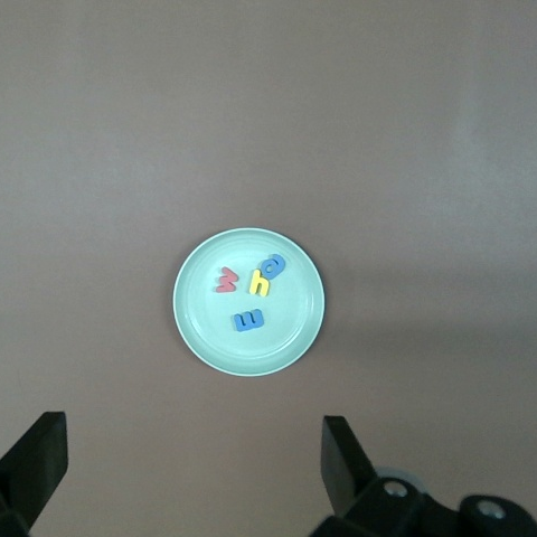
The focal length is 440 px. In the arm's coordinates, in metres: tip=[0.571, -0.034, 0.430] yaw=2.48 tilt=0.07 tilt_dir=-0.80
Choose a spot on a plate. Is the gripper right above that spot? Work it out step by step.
Plate: pixel (247, 299)
Going straight down, the gripper lands at: (237, 293)
Offset right in the picture ~ 0.014 m
Offset up in the picture ~ -0.008 m
Picture right, in the arm's axes = (cos(yaw), sin(yaw)) = (cos(2.48), sin(2.48)) = (-0.789, 0.614)
Picture up, in the arm's axes = (-sin(yaw), cos(yaw)) = (-0.614, -0.789)
Move = offset right * picture right + offset up * picture up = 0.014 * (-0.789, 0.614) + (-0.008) * (-0.614, -0.789) = (-0.006, 0.015) m
New position = tip + move = (0.571, -0.034) + (-0.006, 0.015) = (0.565, -0.019) m
Length of the move = sqrt((-0.006)**2 + 0.015**2) = 0.016 m
Lined up (within 0.02 m)? 0.016 < 0.02, so yes
